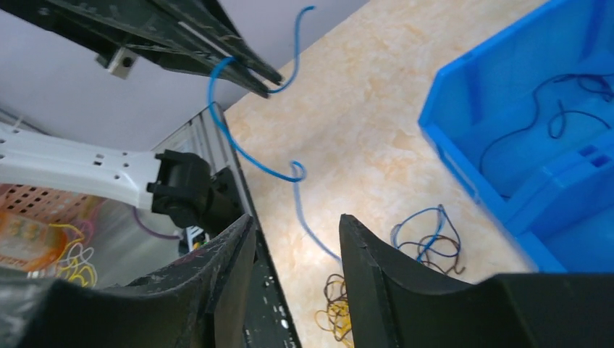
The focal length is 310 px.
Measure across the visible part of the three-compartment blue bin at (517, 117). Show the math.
True span ≈ 21.3 cm
Opposite edges: (516, 22), (516, 244)
Apparent span = 244 − 22 = 222 px
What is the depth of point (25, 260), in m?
0.64
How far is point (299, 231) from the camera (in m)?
0.45
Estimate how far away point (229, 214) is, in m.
0.49
